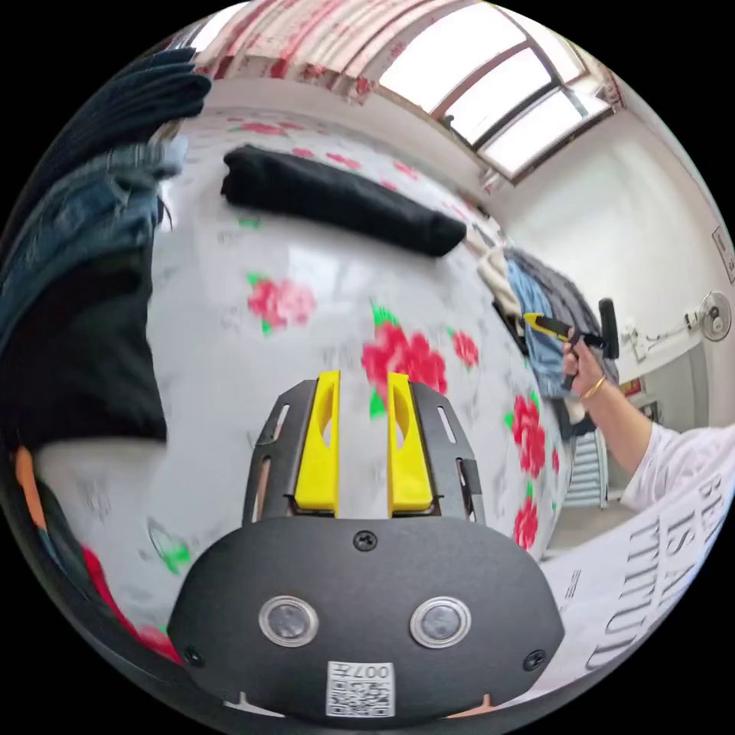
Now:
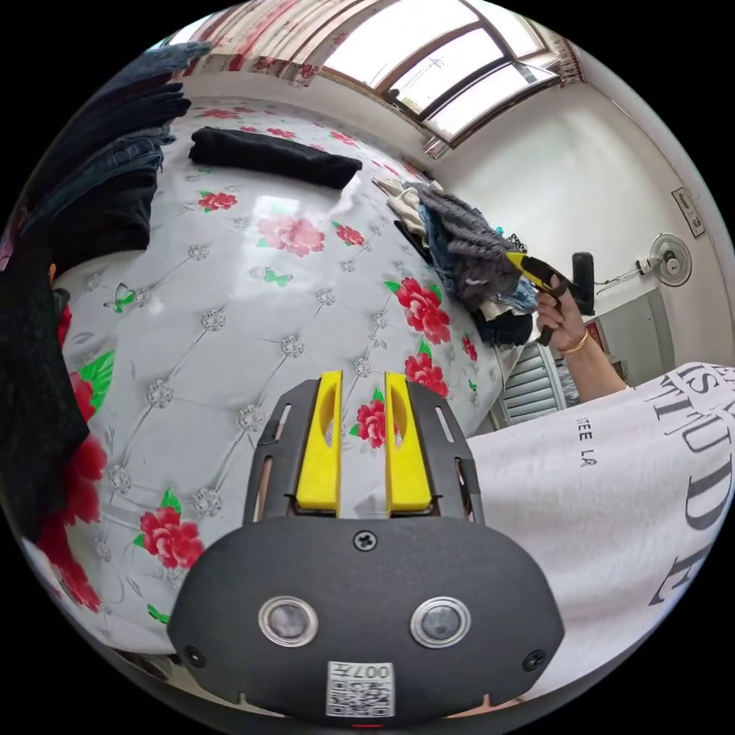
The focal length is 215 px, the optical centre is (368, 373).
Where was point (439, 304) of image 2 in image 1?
[537, 419]
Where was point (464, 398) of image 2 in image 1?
[546, 521]
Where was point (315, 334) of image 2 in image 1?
hidden
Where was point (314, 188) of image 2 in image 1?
[413, 262]
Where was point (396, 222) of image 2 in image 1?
[493, 302]
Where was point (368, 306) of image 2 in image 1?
[495, 467]
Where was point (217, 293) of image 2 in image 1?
hidden
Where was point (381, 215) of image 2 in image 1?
[480, 295]
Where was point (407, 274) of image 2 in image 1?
[516, 390]
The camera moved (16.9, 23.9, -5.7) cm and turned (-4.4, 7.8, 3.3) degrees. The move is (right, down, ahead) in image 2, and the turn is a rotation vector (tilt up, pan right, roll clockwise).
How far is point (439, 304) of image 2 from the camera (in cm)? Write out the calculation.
Match in image 1: (537, 419)
Lens distortion: too large to triangulate
Depth ~ 53.9 cm
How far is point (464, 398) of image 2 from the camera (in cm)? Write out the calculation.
Match in image 1: (546, 521)
Lens distortion: too large to triangulate
Depth ~ 45.8 cm
